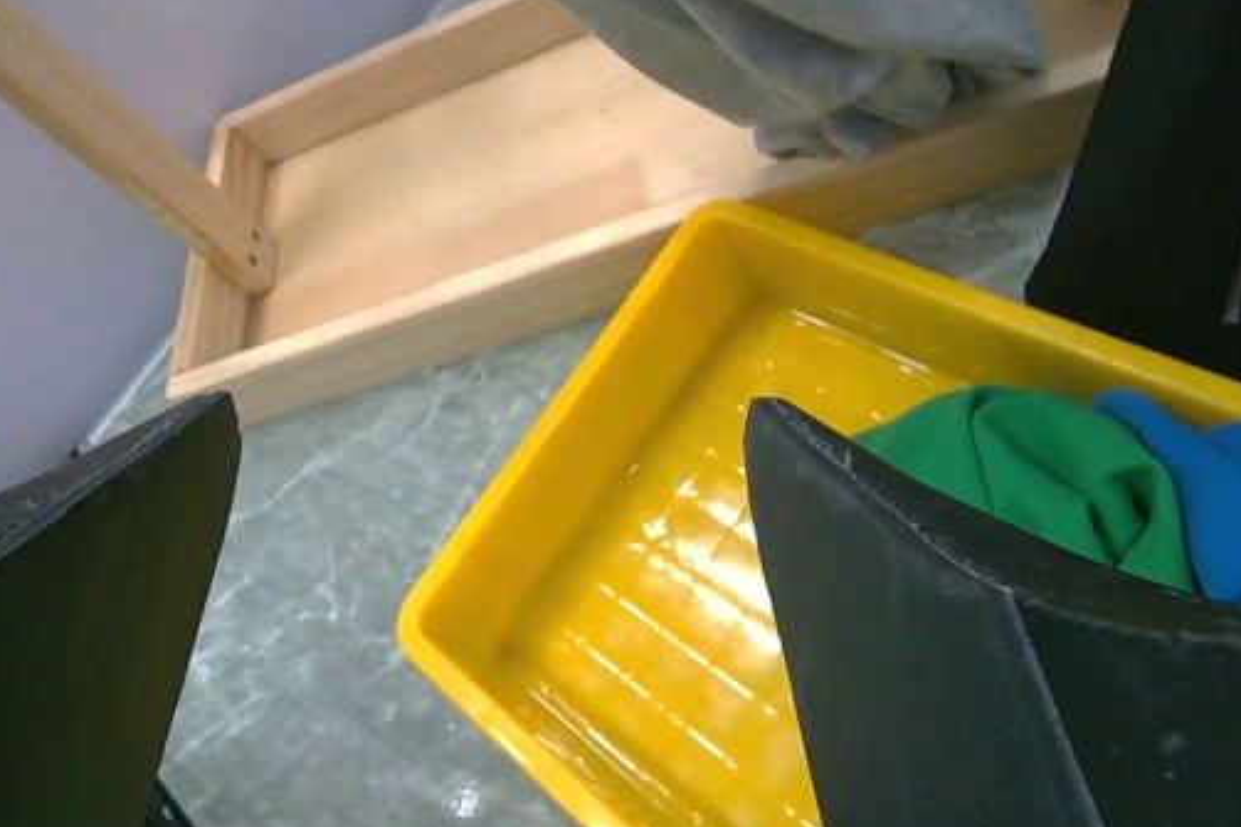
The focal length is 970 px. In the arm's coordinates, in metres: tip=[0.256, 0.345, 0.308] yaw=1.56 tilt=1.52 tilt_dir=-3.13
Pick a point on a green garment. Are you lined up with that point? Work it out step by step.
Green garment: pixel (1034, 460)
Spot straight below the gripper: (866, 772)
Offset right in the picture ≈ 0.083 m
Offset up in the picture ≈ 0.070 m
Picture right, in the arm's axes = (cos(yaw), sin(yaw)) = (cos(1.56), sin(1.56)) = (0.011, 1.000)
Picture up, in the arm's axes = (-sin(yaw), cos(yaw)) = (-1.000, 0.011)
Move = offset right × picture right + offset up × picture up = 0.083 × (0.011, 1.000) + 0.070 × (-1.000, 0.011) = (-0.069, 0.084) m
New position = tip + move = (0.256, 0.345) + (-0.069, 0.084) = (0.187, 0.429) m
Length of the move = √((-0.069)² + 0.084²) = 0.109 m
Lined up (within 0.02 m)? 0.109 ≥ 0.02, so no
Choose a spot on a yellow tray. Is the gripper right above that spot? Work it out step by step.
Yellow tray: pixel (590, 615)
Spot straight below the gripper: (866, 772)
Offset right in the picture ≈ -0.107 m
Offset up in the picture ≈ 0.073 m
Picture right, in the arm's axes = (cos(yaw), sin(yaw)) = (cos(1.56), sin(1.56)) = (0.011, 1.000)
Picture up, in the arm's axes = (-sin(yaw), cos(yaw)) = (-1.000, 0.011)
Move = offset right × picture right + offset up × picture up = -0.107 × (0.011, 1.000) + 0.073 × (-1.000, 0.011) = (-0.074, -0.106) m
New position = tip + move = (0.256, 0.345) + (-0.074, -0.106) = (0.182, 0.239) m
Length of the move = √((-0.074)² + (-0.106)²) = 0.129 m
Lined up (within 0.02 m)? 0.129 ≥ 0.02, so no
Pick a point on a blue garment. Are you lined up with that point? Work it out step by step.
Blue garment: pixel (1232, 467)
Spot straight below the gripper: (866, 772)
Offset right in the picture ≈ 0.132 m
Offset up in the picture ≈ 0.054 m
Picture right, in the arm's axes = (cos(yaw), sin(yaw)) = (cos(1.56), sin(1.56)) = (0.011, 1.000)
Picture up, in the arm's axes = (-sin(yaw), cos(yaw)) = (-1.000, 0.011)
Move = offset right × picture right + offset up × picture up = 0.132 × (0.011, 1.000) + 0.054 × (-1.000, 0.011) = (-0.053, 0.133) m
New position = tip + move = (0.256, 0.345) + (-0.053, 0.133) = (0.203, 0.478) m
Length of the move = √((-0.053)² + 0.133²) = 0.143 m
Lined up (within 0.02 m)? 0.143 ≥ 0.02, so no
